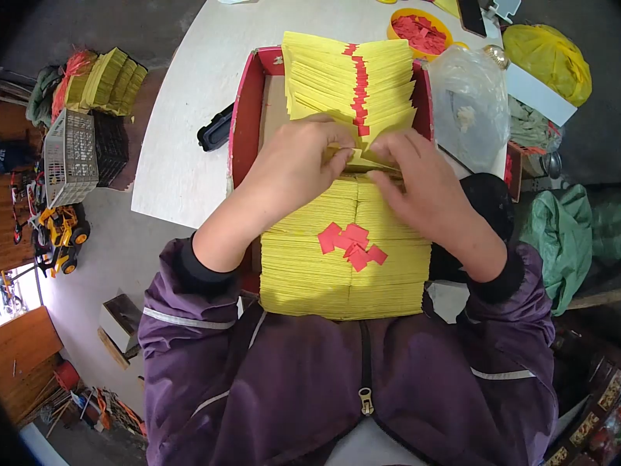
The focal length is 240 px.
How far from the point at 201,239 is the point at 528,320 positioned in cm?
39.9

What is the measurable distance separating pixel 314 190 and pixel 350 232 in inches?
3.69

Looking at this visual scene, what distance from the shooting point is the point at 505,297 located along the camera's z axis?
0.707 ft

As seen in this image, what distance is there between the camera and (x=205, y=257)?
0.21 meters

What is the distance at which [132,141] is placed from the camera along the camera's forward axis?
118.6 centimetres

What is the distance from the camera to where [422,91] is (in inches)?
11.46

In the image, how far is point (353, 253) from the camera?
280 millimetres

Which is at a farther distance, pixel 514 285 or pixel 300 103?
pixel 300 103

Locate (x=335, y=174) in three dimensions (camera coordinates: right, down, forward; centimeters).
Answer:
(2.5, -5.8, 23.3)

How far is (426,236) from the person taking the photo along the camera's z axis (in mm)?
230

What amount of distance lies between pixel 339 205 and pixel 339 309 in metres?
0.13

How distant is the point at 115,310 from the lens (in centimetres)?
112.3

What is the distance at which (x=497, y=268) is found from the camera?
0.21m

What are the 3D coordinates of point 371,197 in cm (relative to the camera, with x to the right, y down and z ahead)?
(7.3, -4.3, 27.9)

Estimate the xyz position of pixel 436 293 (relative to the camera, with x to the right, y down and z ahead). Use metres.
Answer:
(0.716, 0.348, 1.195)

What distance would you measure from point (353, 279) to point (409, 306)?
8.7 centimetres

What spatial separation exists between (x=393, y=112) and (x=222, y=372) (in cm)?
37.5

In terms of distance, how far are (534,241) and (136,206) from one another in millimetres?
1133

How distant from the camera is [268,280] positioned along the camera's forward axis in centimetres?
29.1
